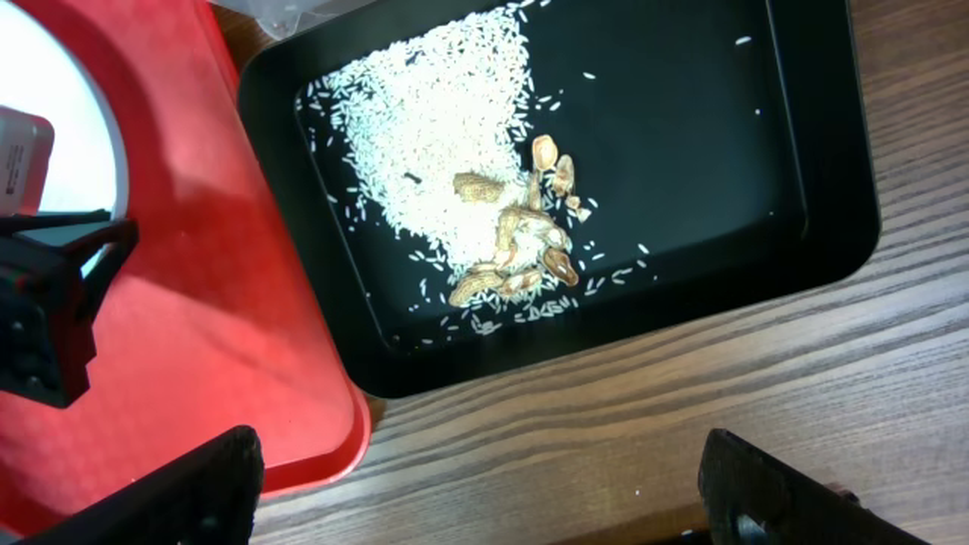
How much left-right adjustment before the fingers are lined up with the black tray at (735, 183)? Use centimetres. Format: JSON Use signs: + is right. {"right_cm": 13}
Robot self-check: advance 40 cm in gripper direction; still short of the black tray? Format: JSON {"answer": false}
